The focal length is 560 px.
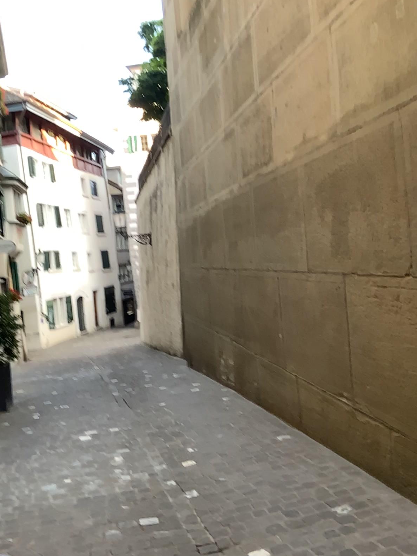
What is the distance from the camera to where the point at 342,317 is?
12.7 feet

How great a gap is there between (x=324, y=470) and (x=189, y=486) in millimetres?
910

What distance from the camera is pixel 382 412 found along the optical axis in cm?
345

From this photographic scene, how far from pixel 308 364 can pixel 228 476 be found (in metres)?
1.14

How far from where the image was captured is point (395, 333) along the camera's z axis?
3.21 metres

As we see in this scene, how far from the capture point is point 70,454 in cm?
476

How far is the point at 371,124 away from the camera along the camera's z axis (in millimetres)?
3248

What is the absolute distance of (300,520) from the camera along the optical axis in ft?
10.2

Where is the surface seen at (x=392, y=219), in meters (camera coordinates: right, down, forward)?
(1.02, -0.33, 3.12)

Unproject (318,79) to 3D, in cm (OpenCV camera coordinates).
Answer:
(77, -139, 390)

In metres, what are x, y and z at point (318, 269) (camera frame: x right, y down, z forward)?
(0.82, -0.06, 4.21)

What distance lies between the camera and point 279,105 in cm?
473

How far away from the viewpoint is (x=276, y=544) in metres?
2.89

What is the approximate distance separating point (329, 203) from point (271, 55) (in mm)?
1688

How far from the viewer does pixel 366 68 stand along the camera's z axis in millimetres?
3232
